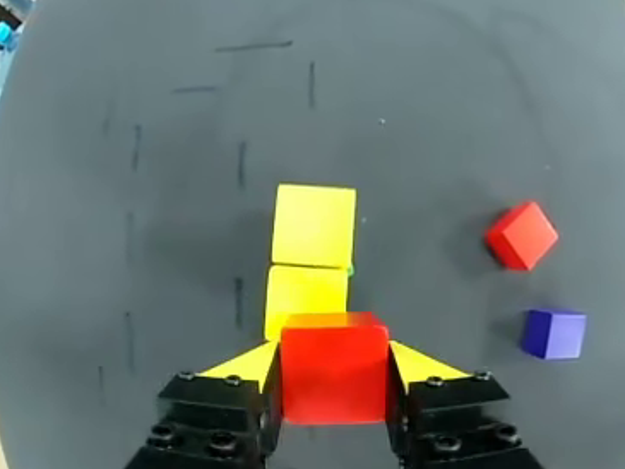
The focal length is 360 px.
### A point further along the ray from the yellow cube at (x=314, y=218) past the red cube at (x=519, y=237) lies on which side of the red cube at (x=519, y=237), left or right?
Right.

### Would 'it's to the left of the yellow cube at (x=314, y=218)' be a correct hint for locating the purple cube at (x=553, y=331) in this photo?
No.

